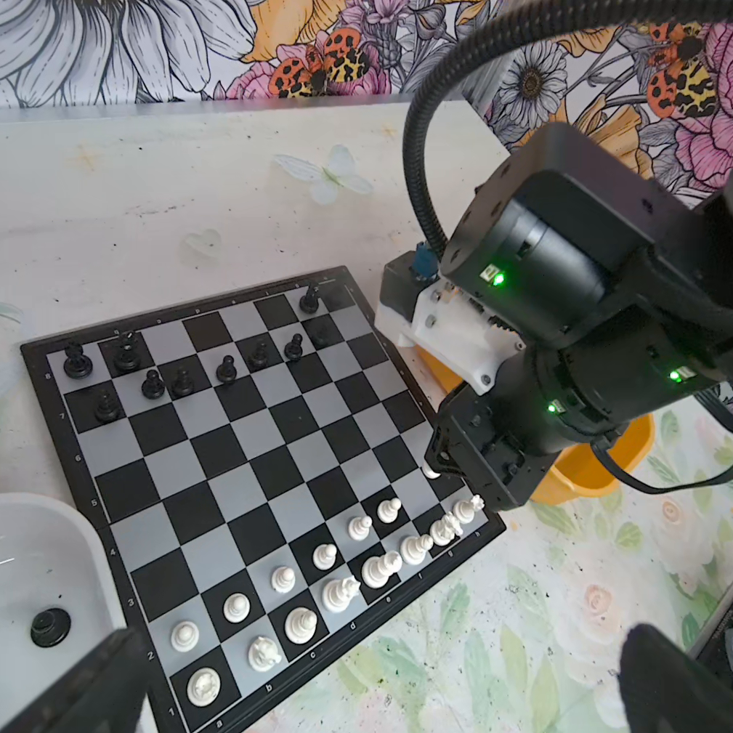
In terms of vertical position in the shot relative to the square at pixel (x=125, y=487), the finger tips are further down.
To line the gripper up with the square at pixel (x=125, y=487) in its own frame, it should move 17.4 cm to the left and 12.3 cm down.
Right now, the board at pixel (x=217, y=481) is 28.9 cm from the gripper tips.
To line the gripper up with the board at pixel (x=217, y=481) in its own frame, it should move 11.9 cm to the left and 13.3 cm down.
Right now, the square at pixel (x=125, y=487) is 29.7 cm from the gripper tips.
